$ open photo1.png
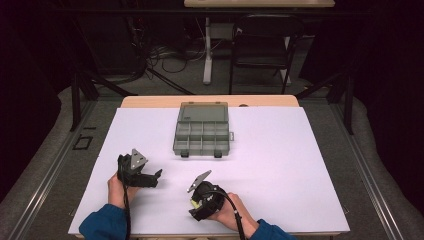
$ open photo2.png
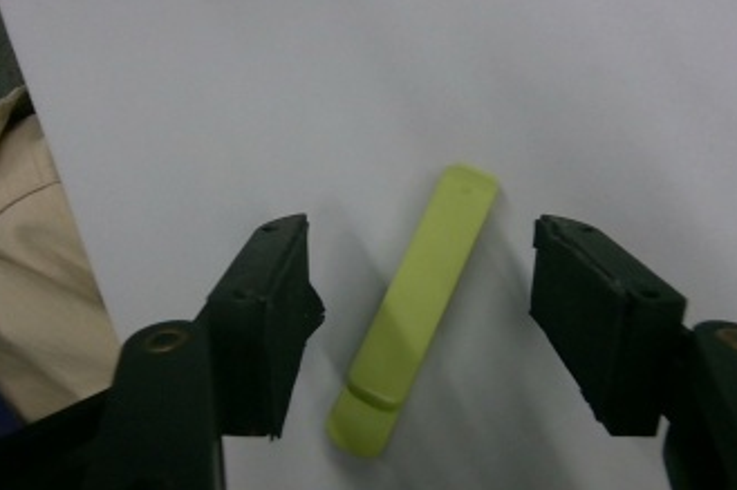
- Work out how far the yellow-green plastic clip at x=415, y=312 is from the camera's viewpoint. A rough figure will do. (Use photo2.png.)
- Approx. 110 millimetres.
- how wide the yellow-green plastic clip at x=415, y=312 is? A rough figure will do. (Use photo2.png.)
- Approx. 13 millimetres.
